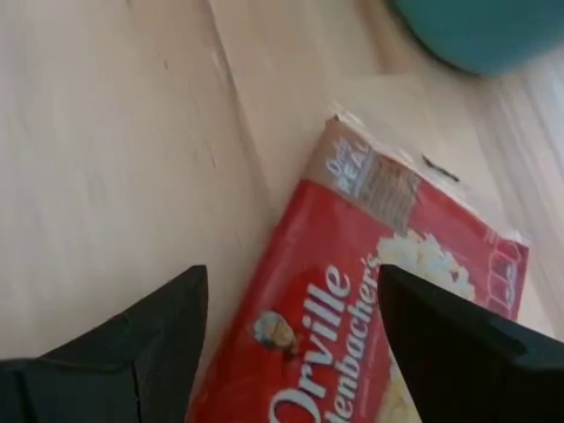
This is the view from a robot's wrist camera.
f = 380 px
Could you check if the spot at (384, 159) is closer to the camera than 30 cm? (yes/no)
Yes
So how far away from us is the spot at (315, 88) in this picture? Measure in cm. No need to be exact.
16 cm
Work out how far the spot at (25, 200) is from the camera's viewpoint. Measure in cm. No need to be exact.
11 cm
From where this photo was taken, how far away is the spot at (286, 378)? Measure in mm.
105 mm
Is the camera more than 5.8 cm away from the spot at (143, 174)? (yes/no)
Yes
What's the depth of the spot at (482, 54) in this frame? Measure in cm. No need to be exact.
17 cm
